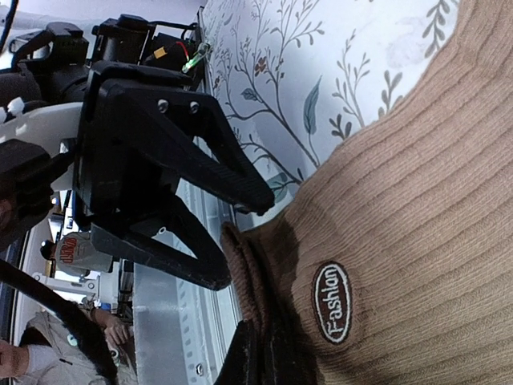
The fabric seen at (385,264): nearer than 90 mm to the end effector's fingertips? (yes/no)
yes

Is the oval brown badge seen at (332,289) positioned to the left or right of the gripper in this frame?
right

